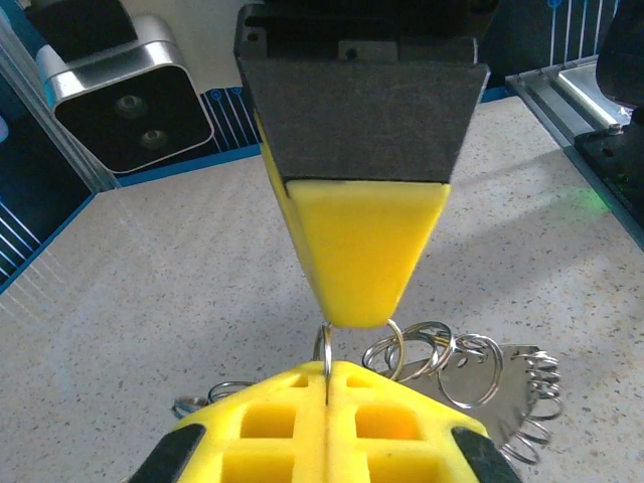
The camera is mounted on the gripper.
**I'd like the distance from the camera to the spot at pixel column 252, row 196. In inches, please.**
~20.5 inches

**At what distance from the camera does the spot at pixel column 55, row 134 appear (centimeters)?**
~67.1 centimeters

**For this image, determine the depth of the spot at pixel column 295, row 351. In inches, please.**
~12.0 inches

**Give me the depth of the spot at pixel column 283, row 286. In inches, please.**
~14.5 inches

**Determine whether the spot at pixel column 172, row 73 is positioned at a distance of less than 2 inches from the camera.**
no

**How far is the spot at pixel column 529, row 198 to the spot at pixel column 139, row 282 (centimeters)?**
~41.7 centimeters

